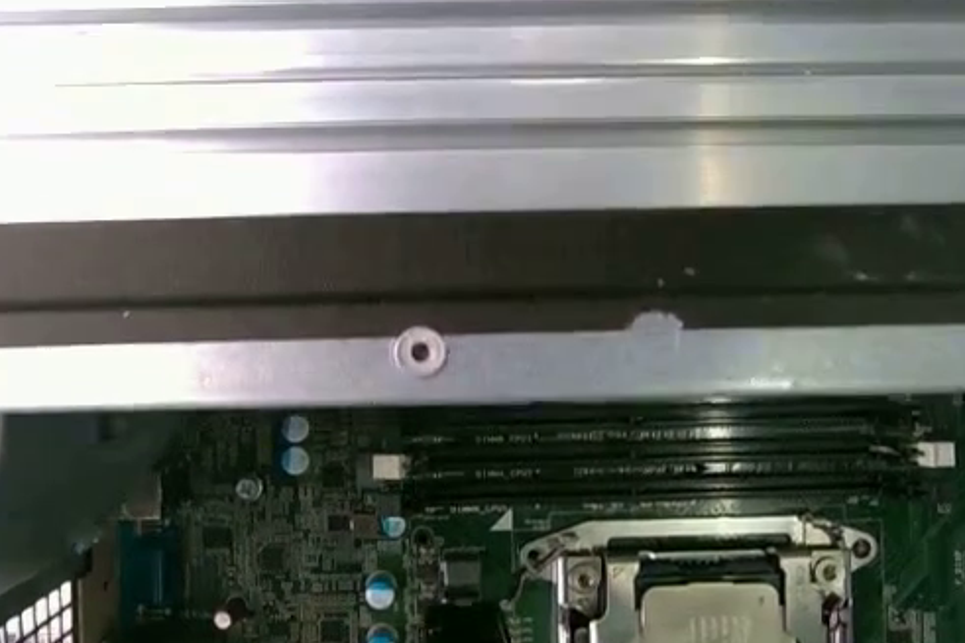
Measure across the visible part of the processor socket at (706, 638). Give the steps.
Physical size ≈ 8.2 cm
Opposite edges: (556, 642), (849, 636)
Size in the image = √((849 - 556)² + (642 - 636)²) = 293 px
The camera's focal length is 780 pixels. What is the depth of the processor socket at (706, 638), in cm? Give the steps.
Depth = focal length · physical size / size in the image = 780 · 8.2 / 293 = 21.8 cm
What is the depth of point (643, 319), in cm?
7.6
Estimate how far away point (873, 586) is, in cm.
22.3
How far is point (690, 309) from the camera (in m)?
0.08
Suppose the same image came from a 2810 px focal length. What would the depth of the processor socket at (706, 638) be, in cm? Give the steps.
Depth = focal length · physical size / size in the image = 2810 · 8.2 / 293 = 78.6 cm
